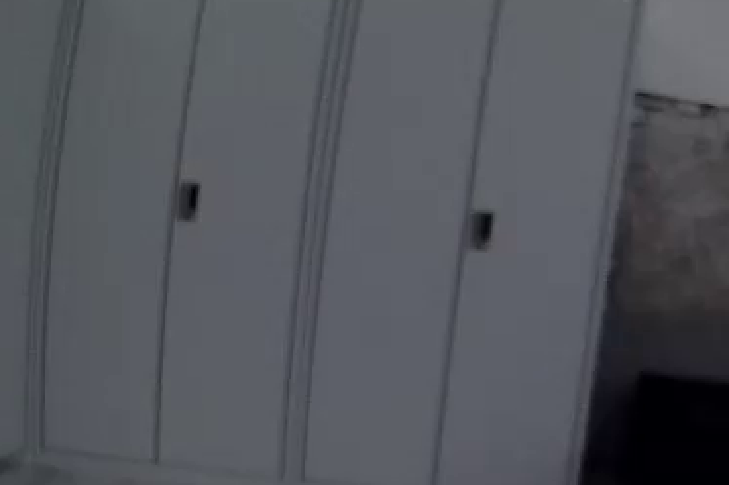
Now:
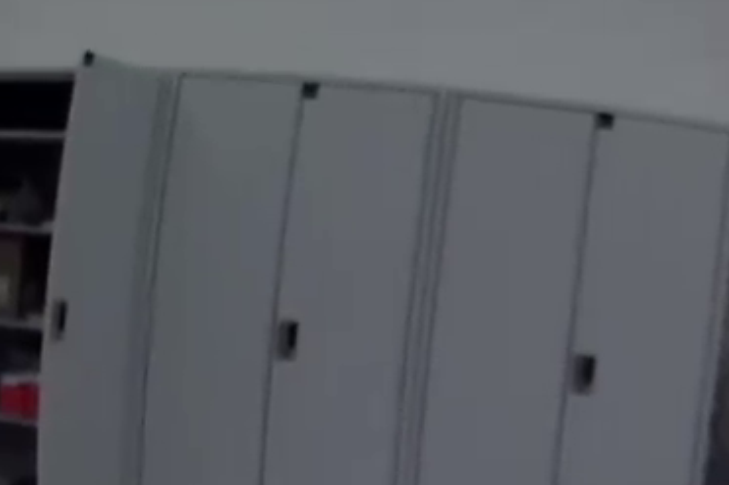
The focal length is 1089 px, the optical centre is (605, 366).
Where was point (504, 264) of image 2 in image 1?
[404, 122]
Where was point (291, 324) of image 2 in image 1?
[193, 186]
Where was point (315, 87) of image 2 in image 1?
out of view
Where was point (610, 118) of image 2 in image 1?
out of view
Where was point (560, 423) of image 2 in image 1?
[458, 280]
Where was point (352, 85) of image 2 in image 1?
out of view
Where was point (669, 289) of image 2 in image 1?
[568, 147]
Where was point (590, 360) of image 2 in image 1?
[488, 216]
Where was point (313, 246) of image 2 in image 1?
[216, 107]
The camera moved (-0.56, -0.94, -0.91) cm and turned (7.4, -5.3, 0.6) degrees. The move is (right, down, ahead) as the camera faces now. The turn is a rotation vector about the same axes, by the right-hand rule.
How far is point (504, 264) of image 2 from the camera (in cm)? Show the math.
In image 1: (404, 122)
Lens distortion: too large to triangulate
Depth ~ 331.7 cm
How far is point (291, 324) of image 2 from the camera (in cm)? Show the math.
In image 1: (193, 186)
Lens distortion: too large to triangulate
Depth ~ 333.2 cm
